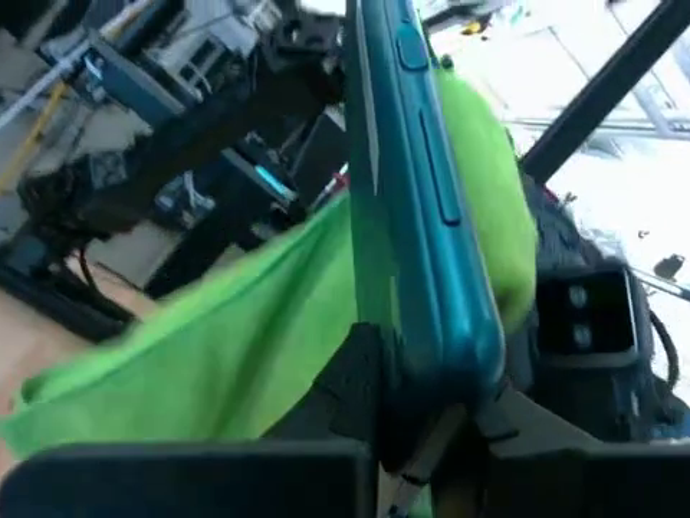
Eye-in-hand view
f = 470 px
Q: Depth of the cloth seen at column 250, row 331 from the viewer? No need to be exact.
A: 15 cm
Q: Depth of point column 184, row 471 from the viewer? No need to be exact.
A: 4 cm
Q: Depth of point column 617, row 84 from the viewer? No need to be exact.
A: 84 cm
